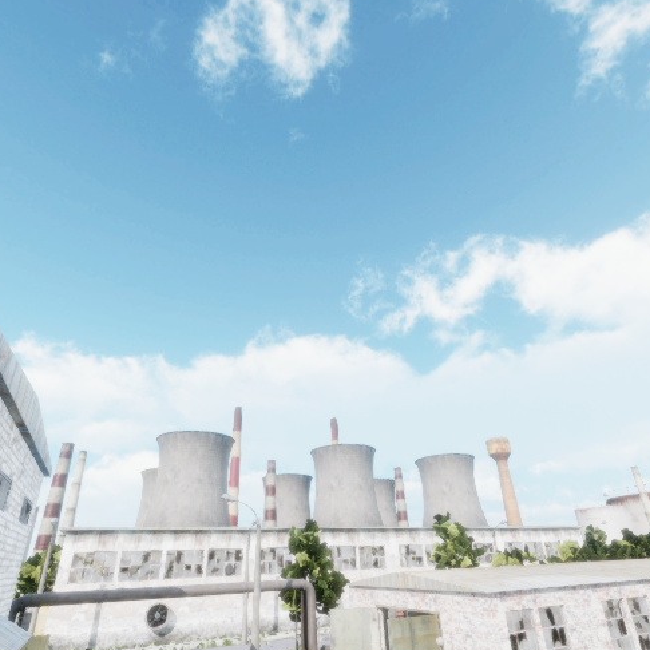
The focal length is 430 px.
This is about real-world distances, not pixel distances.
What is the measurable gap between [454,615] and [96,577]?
5848 centimetres

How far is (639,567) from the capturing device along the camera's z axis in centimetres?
2600

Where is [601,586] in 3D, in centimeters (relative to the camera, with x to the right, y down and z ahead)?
(1360, 1297, 2035)

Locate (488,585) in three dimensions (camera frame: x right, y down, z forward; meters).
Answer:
(7.55, 12.07, 19.06)

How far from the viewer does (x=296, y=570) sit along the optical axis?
3000cm

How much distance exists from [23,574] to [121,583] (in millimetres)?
24882

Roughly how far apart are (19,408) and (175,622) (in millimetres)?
36866

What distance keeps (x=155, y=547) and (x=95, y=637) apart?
817cm

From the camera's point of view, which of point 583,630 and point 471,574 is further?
point 471,574

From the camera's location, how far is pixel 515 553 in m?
39.6

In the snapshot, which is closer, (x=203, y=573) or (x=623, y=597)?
(x=623, y=597)

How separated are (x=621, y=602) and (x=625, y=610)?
0.35 metres

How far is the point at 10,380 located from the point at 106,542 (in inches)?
1432

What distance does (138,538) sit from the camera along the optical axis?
135ft

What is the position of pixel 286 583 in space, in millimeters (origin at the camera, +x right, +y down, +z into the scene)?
(-2519, 17257, 27424)

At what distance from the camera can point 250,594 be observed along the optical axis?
4306 cm

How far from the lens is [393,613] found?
41.3 meters

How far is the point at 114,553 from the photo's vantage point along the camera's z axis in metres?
42.2

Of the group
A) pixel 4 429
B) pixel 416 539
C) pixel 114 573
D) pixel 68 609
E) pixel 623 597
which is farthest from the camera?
pixel 416 539

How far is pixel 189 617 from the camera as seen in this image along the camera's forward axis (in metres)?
39.9

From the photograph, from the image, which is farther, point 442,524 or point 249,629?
point 249,629

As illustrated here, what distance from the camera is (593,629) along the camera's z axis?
1897 centimetres

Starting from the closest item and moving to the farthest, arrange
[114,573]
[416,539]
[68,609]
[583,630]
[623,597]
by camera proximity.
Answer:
[583,630] → [623,597] → [68,609] → [114,573] → [416,539]
